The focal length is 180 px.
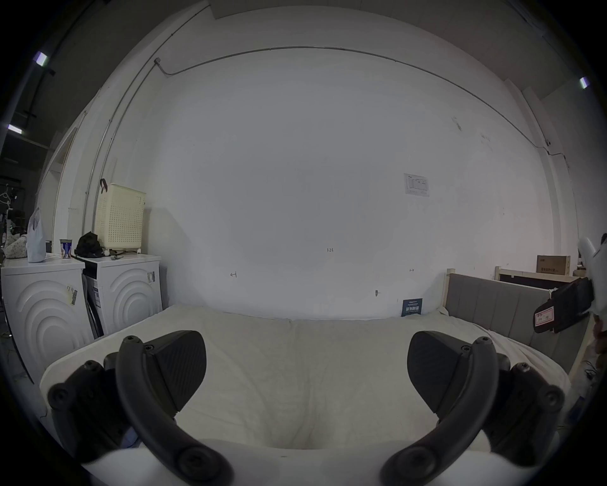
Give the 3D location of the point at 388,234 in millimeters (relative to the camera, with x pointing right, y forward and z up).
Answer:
(579, 1151, 61)

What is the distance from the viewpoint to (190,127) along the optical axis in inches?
46.96

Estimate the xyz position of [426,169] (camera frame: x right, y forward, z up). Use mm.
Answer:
(983, 1155, 592)

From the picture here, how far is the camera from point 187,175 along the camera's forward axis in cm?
118.9

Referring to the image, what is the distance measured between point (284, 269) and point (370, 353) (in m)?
0.720

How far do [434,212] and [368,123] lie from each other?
866 mm

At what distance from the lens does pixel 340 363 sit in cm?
61.2

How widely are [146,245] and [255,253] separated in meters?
1.059

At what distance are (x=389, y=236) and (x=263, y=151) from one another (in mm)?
1075

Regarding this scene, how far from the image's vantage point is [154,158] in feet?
3.924

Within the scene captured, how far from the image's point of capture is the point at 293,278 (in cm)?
115.0

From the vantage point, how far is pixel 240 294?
1153mm

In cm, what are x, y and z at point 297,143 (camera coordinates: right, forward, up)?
(-4.5, 117.1, 71.7)

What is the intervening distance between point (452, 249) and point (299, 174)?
133.8cm

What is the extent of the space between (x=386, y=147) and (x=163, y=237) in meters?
1.901

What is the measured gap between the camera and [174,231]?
118.5 cm

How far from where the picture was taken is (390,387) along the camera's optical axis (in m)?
0.435

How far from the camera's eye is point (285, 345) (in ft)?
2.422
